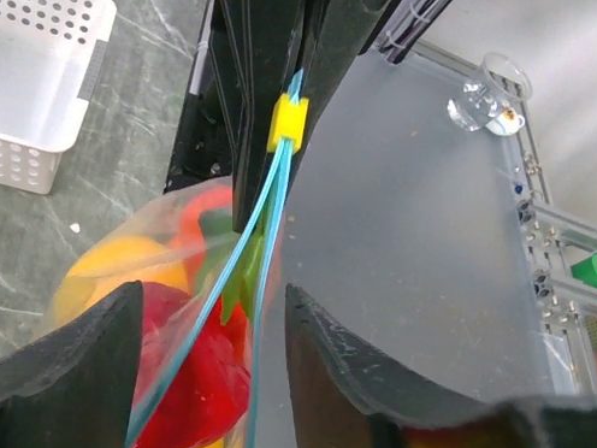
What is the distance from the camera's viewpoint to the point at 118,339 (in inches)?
4.45

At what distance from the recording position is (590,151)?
1.363m

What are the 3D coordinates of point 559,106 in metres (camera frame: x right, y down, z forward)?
(0.573, -0.260, 1.232)

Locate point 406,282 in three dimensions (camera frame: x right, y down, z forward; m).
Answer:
(0.123, 0.068, 0.624)

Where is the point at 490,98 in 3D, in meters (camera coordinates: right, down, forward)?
(0.284, -0.188, 0.821)

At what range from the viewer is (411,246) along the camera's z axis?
65.8 cm

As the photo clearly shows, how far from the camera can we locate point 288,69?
0.484ft

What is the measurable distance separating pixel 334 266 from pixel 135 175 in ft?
0.773

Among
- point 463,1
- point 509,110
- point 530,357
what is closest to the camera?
point 530,357

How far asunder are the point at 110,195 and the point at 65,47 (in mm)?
184

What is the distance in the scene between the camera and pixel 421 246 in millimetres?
667

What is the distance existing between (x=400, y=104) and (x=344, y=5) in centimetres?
68.1

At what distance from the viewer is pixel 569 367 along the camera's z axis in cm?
68.5

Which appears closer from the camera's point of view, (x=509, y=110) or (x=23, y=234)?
(x=23, y=234)

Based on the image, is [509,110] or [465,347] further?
[509,110]

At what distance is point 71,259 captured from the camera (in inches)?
17.53

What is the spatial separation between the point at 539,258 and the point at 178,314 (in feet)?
2.285

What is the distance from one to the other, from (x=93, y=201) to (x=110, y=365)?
414 mm

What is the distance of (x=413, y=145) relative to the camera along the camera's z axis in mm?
761

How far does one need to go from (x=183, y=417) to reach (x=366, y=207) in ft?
1.653

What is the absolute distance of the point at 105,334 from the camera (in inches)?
3.97

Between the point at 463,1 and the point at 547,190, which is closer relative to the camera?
the point at 547,190

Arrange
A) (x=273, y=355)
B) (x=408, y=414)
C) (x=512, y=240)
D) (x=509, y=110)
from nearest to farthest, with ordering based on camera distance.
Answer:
(x=408, y=414) < (x=273, y=355) < (x=512, y=240) < (x=509, y=110)
